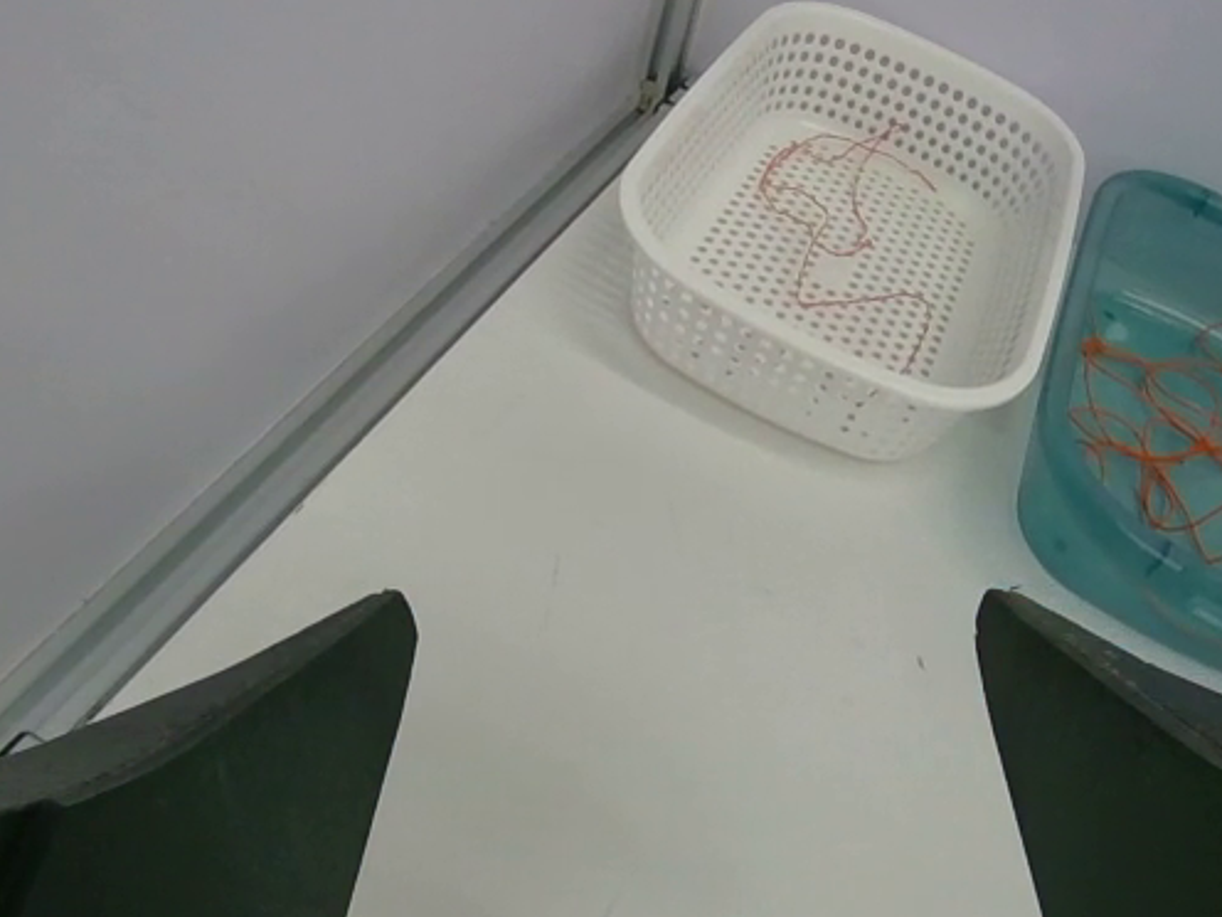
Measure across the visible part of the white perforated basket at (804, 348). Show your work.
Physical size ≈ 23.9 cm
Opposite edges: (656, 134), (1048, 331)
Apparent size = √((1048 − 656)² + (331 − 134)²) = 439 px
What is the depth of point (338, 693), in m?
0.120
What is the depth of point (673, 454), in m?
0.514
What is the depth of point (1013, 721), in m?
0.135
